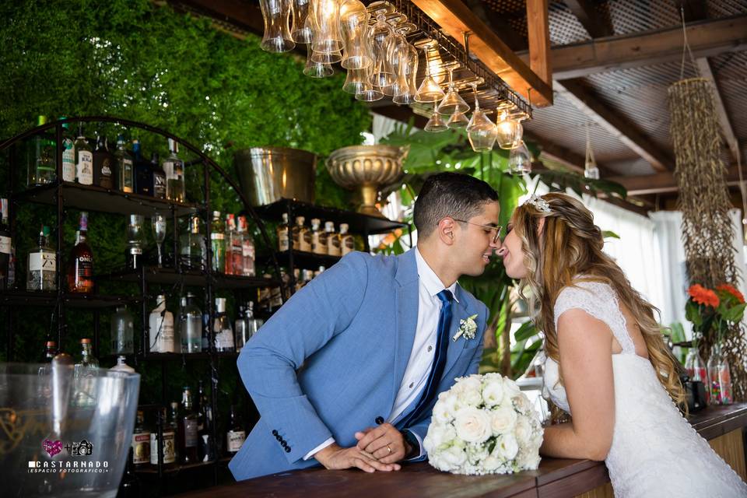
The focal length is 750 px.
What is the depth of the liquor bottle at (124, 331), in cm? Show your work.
Edges: (122, 305), (123, 356)
Actual span ≈ 21.8 cm
Span in the image = √((123 − 122)² + (356 − 305)²) = 51 px
Depth = focal length × actual span ÷ span in the image = 750 × 21.8 ÷ 51 = 320.6 cm
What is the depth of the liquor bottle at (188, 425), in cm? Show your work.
Edges: (188, 386), (190, 463)
Actual span ≈ 33.0 cm
Span in the image = √((190 − 188)² + (463 − 386)²) = 77 px
Depth = focal length × actual span ÷ span in the image = 750 × 33.0 ÷ 77 = 321.4 cm
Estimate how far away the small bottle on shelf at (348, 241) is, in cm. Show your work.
Edges: (342, 223), (345, 255)
Actual span ≈ 18.3 cm
Span in the image = √((345 − 342)² + (255 − 223)²) = 32 px
Depth = focal length × actual span ÷ span in the image = 750 × 18.3 ÷ 32 = 428.9 cm
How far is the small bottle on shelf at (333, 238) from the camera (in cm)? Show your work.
Edges: (330, 221), (334, 256)
Actual span ≈ 19.7 cm
Span in the image = √((334 − 330)² + (256 − 221)²) = 35 px
Depth = focal length × actual span ÷ span in the image = 750 × 19.7 ÷ 35 = 422.1 cm
